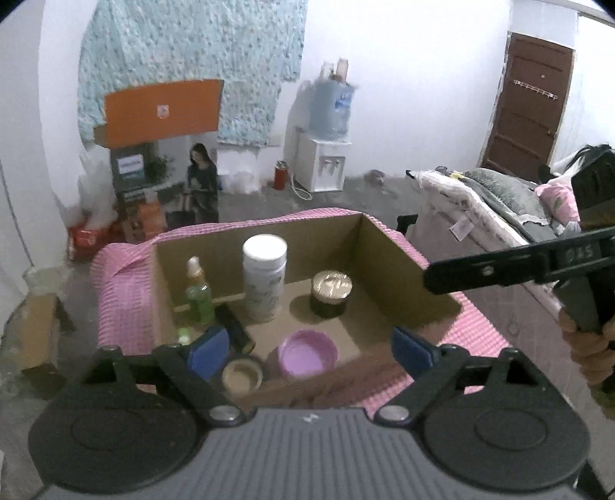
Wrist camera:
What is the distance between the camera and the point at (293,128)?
Its depth is about 179.1 cm.
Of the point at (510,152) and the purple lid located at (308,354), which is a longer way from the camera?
The point at (510,152), it's more distant.
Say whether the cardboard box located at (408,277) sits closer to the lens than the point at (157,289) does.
no
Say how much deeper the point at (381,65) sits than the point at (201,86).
Just about 83.8 cm.
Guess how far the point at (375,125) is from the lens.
Close to 200.0 cm.
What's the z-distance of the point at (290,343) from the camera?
Looks like 34.4 cm.
